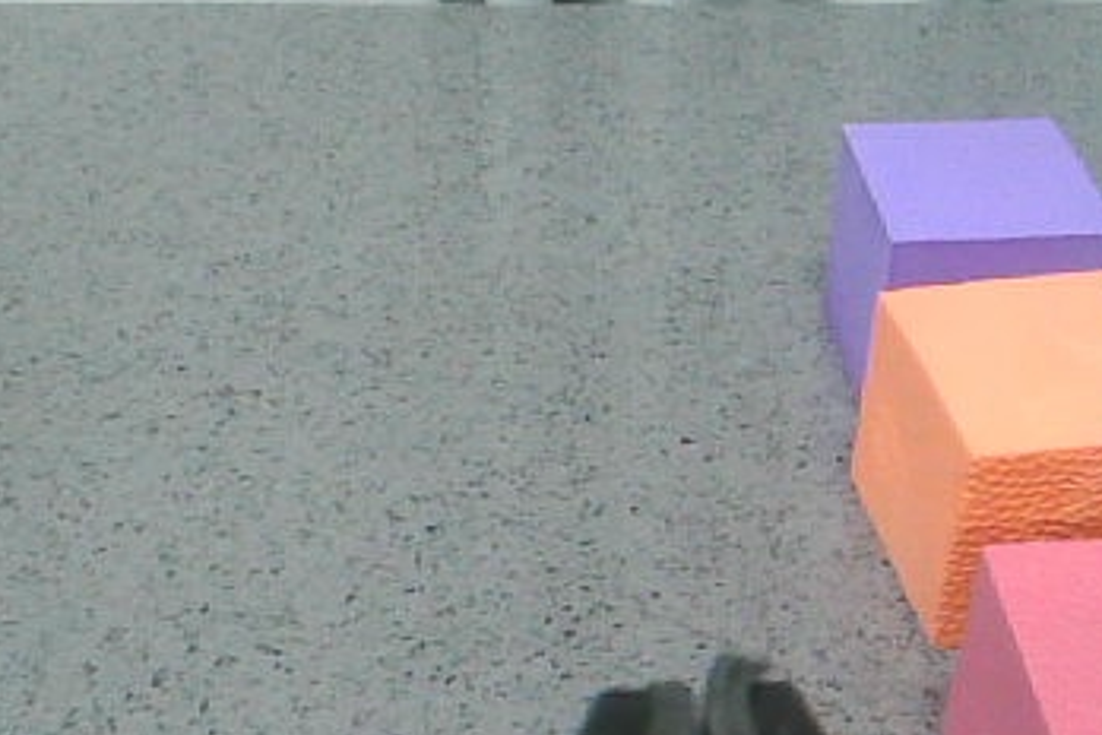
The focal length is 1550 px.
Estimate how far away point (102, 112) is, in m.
0.541
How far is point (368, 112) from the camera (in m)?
0.550
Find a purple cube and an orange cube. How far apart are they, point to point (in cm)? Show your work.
Purple cube: pixel (938, 204), depth ~ 40.1 cm
Orange cube: pixel (1030, 410), depth ~ 33.6 cm
Offset across the image ~ 5.5 cm
Depth offset = 40.1 - 33.6 = 6.5 cm
Distance = sqrt(offset across the image**2 + depth offset**2) = sqrt(5.5**2 + 6.5**2) = 8.5 cm
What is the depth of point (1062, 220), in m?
0.398
